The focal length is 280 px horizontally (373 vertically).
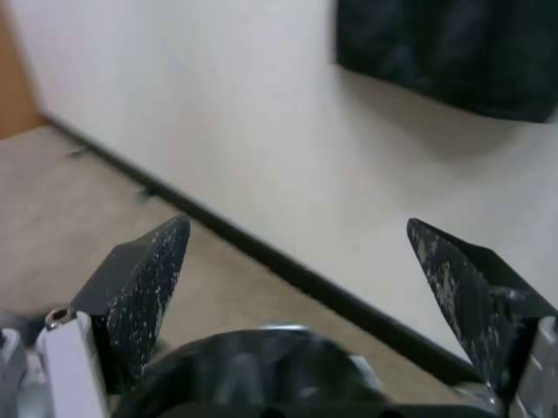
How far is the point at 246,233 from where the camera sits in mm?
730

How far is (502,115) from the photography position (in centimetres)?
30.9

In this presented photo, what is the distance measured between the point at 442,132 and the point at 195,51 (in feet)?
1.632

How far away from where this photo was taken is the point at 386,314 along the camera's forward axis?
567mm

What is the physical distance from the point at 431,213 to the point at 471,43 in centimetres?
20.7

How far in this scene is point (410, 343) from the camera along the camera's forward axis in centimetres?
54.7

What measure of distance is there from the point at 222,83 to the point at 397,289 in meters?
0.473

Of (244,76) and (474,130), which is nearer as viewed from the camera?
(474,130)

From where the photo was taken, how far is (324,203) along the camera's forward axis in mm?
564

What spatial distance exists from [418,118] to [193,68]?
47.8 cm

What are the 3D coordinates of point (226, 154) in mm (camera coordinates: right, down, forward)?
(-125, -100, 675)

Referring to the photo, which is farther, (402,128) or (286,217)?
(286,217)

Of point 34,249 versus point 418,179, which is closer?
point 418,179

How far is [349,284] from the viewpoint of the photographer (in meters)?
0.600

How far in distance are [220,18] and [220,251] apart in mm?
406

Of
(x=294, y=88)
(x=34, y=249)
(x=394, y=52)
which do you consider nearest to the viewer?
(x=394, y=52)

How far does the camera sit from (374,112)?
44.4 centimetres

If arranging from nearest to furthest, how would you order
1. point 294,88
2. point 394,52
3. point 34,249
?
point 394,52, point 294,88, point 34,249

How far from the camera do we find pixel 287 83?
0.512 meters

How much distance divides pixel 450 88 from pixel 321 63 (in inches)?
7.94

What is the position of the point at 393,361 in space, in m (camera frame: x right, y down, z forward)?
(0.227, 0.227, 0.559)

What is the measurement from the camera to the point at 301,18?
0.452 meters

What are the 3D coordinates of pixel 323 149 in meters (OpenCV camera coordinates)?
(0.081, -0.084, 0.521)
